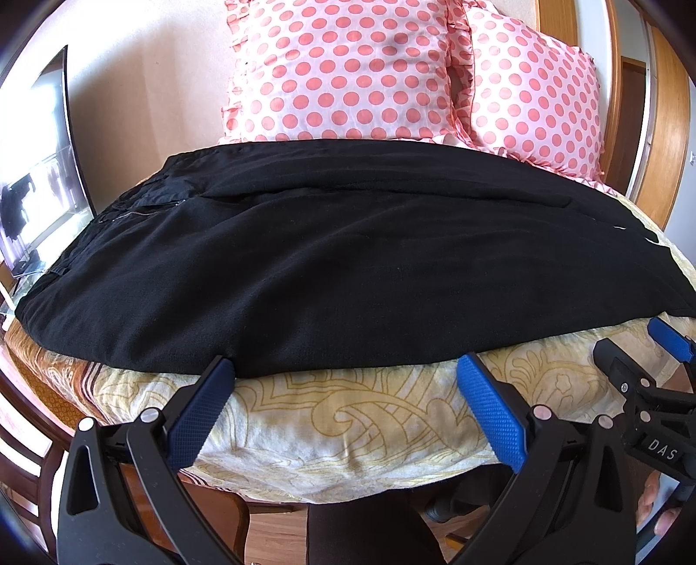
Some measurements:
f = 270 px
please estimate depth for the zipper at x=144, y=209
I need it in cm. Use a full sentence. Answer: The camera is separated from the zipper at x=144, y=209 by 26.1 centimetres.
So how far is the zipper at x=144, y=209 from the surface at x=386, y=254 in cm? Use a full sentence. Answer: The zipper at x=144, y=209 and the surface at x=386, y=254 sit about 31.1 centimetres from each other.
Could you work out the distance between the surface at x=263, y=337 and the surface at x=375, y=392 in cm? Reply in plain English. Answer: Straight-line distance, the surface at x=263, y=337 to the surface at x=375, y=392: 5.8 centimetres.
